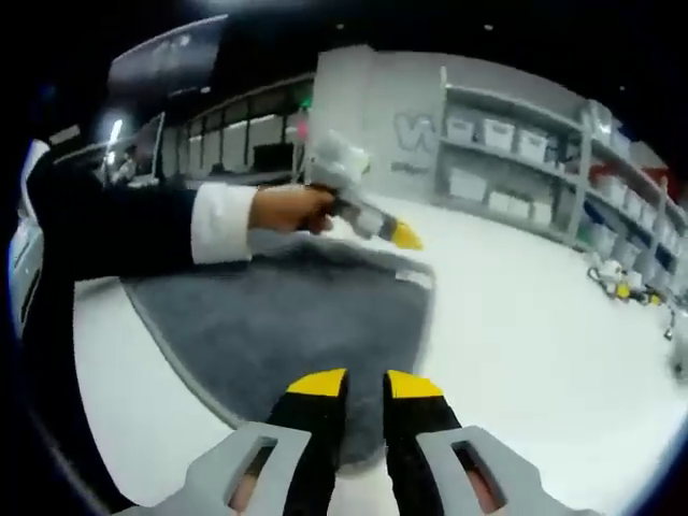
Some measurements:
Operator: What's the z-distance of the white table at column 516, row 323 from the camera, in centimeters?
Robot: 23.8 cm.
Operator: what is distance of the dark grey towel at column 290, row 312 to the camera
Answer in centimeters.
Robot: 22.3 cm.
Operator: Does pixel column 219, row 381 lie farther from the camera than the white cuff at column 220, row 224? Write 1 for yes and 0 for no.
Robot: 0
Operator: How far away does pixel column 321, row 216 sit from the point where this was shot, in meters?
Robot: 0.318 m.
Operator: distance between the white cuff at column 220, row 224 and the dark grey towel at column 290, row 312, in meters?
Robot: 0.152 m.
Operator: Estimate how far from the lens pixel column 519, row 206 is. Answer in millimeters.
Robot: 1803 mm.
